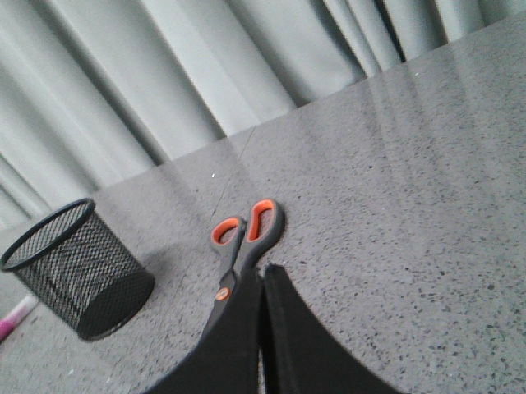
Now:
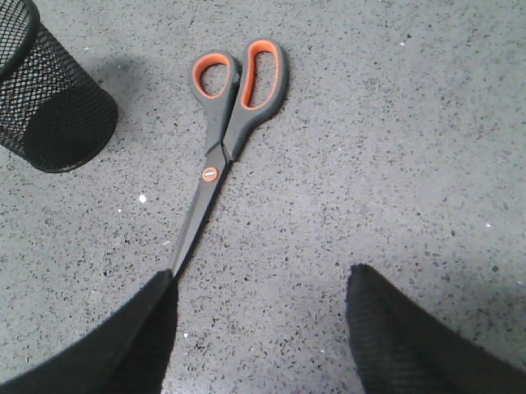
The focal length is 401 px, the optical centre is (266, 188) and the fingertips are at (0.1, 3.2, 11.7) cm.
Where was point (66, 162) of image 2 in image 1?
[109, 326]
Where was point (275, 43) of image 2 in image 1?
[271, 199]
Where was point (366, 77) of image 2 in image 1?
[344, 198]
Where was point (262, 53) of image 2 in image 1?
[264, 211]
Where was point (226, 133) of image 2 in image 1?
[236, 262]
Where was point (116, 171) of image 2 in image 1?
[148, 322]
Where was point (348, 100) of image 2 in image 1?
[332, 215]
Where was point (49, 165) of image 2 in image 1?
[94, 332]
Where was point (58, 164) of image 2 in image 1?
[101, 328]
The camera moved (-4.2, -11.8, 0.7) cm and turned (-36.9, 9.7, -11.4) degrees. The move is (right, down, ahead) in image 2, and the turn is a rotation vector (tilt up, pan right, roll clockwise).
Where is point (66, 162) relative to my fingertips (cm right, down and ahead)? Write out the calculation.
Match in image 1: (109, 326)
Lens distortion: small
With the camera's turn undone = (109, 326) rotated by (36.9, -9.7, 11.4) degrees = (19, 14)
Shift in y = 14 - 162 = -148 px
Pixels from centre = 14 - 188 = -174 px
Depth = (focal length × move down - pixels from centre × move ahead) / shift = (401 × (-11.8) - (-174) × 0.7) / (-148) = (-4731.8 - (-121.8)) / (-148) = -4610 / (-148) = 31.1 cm
Right of the camera ≈ -15.3 cm
Down from the camera ≈ -2.0 cm
From the fingertips = (right, down, depth) - fingertips = (-15.3, -2.0, 31.1) - (0.1, 3.2, 11.7) = (-15.4, -5.2, 19.4) cm
Between the fingers? no
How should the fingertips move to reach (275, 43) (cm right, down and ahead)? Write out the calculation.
Match in image 1: (271, 199)
Lens distortion: small
With the camera's turn undone = (271, 199) rotated by (36.9, -9.7, 11.4) degrees = (222, -104)
Shift in y = -104 - 43 = -147 px
Pixels from centre = -104 - 188 = -292 px
Depth = (focal length × move down - pixels from centre × move ahead) / shift = (401 × (-11.8) - (-292) × 0.7) / (-147) = (-4731.8 - (-204.4)) / (-147) = -4527.4 / (-147) = 30.8 cm
Right of the camera = (x - centre x) × depth / focal length = (275 - 266) × 30.8 / 401 = 0.7 cm
Down from the camera = (y - centre y) × depth / focal length = (43 - 188) × 30.8 / 401 = -11.1 cm
From the fingertips = (right, down, depth) - fingertips = (0.7, -11.1, 30.8) - (0.1, 3.2, 11.7) = (0.6, -14.3, 19.1) cm
Between the fingers? no
